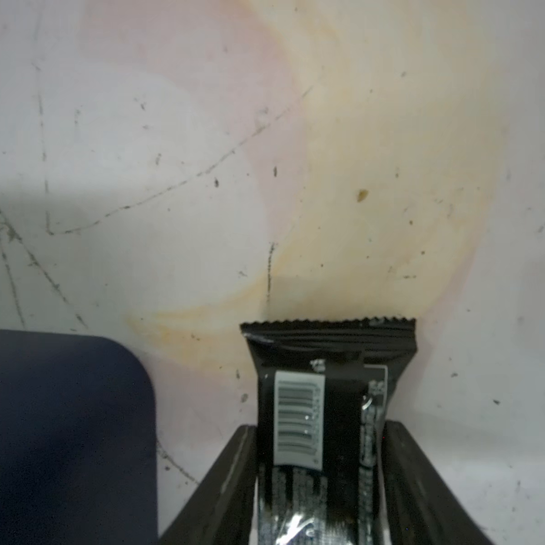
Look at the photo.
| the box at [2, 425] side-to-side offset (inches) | left by 2.7 |
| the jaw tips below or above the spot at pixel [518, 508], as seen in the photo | above |
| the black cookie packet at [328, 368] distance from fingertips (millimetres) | 25 |
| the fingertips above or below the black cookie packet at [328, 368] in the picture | below |
